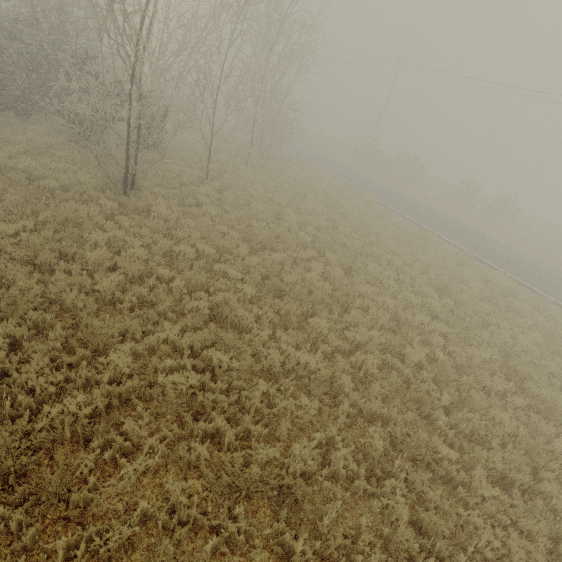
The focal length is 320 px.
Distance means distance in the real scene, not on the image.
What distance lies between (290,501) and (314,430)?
1532 millimetres

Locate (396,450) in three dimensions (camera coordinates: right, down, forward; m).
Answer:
(2.12, 3.11, 6.00)

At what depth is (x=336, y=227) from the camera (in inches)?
622

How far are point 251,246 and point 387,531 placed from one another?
314 inches

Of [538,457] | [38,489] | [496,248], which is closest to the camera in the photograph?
[38,489]

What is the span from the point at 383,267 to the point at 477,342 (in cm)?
443

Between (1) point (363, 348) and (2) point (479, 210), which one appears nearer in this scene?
(1) point (363, 348)

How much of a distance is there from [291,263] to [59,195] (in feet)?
26.7

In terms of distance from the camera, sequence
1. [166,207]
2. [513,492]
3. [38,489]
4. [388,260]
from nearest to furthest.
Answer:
[38,489]
[513,492]
[166,207]
[388,260]

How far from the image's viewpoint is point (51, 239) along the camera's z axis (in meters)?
7.63

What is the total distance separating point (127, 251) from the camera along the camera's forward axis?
8239 mm

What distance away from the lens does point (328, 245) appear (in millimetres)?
12259

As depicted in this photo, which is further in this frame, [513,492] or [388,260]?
[388,260]

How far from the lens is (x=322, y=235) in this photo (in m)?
13.2

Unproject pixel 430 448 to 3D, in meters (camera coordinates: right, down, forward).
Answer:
(2.66, 2.98, 5.83)

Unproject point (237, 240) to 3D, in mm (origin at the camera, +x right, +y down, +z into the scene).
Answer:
(-1482, -1388, 10831)

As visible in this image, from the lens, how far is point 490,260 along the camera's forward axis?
1793 cm

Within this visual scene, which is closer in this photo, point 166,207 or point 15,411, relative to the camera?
point 15,411

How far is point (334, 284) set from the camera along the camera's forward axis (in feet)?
34.0

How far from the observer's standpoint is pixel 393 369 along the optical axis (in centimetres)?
793

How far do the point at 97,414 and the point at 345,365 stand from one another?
4788mm

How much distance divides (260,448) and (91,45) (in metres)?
26.9

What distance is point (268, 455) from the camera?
4.78 metres
